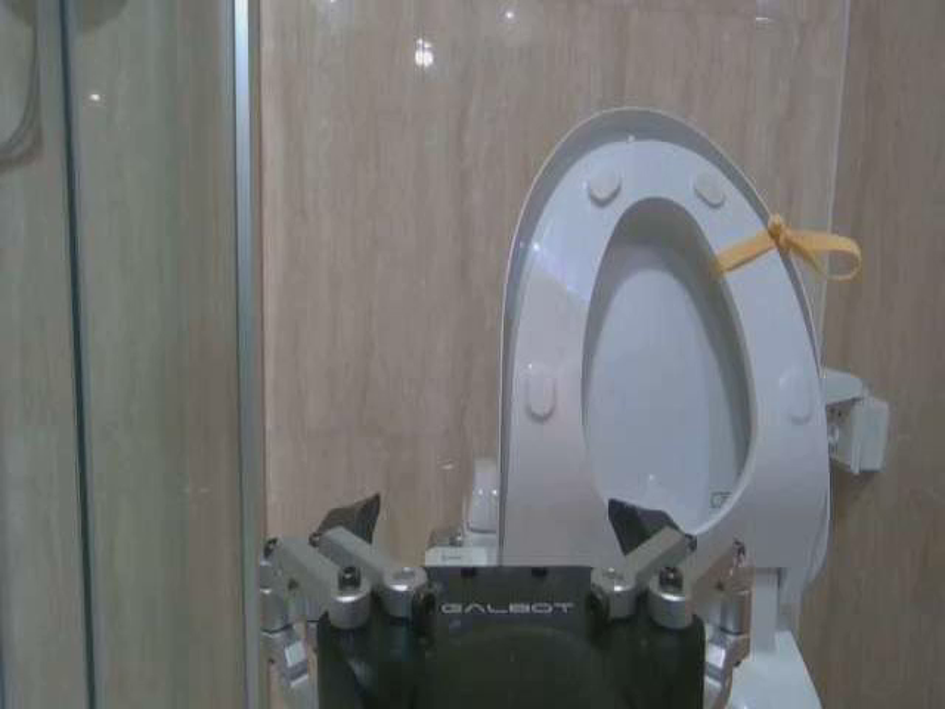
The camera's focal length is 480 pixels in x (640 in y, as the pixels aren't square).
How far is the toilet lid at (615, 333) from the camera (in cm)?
53.7
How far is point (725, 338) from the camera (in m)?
0.579
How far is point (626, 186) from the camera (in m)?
0.552
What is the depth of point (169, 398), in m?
0.730
